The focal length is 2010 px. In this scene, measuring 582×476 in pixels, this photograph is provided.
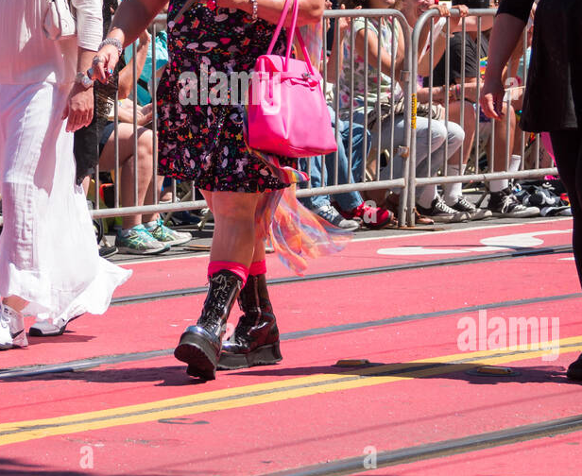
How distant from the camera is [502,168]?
13.9 m

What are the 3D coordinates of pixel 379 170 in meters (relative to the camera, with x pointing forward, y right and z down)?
(13.28, 0.58, -0.45)

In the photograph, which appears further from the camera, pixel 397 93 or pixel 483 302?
pixel 397 93

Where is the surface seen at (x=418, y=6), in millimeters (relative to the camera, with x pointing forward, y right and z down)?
(13704, 868, -1582)

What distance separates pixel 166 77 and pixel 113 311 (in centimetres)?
207

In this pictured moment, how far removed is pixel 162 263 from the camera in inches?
453

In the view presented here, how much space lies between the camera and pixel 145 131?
39.5 feet

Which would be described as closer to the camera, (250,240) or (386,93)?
(250,240)

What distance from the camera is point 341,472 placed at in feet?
20.4

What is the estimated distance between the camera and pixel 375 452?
6.43 m

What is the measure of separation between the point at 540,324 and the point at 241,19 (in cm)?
216

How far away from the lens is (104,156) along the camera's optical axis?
1195cm

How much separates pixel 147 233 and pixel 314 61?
13.4 feet

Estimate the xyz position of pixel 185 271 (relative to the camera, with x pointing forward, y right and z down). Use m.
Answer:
(11.11, -0.58, 0.19)

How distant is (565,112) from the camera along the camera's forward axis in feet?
24.8

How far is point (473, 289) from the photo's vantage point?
1015 centimetres

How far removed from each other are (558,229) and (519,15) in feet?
16.8

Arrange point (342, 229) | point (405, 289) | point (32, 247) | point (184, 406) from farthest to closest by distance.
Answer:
point (342, 229) → point (405, 289) → point (32, 247) → point (184, 406)

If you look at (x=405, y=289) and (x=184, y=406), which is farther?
(x=405, y=289)

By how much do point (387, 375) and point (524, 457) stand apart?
1.46 m

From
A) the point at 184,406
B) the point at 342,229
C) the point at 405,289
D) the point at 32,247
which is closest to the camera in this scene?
the point at 184,406

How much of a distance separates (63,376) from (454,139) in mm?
6002

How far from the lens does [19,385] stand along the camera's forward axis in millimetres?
7753
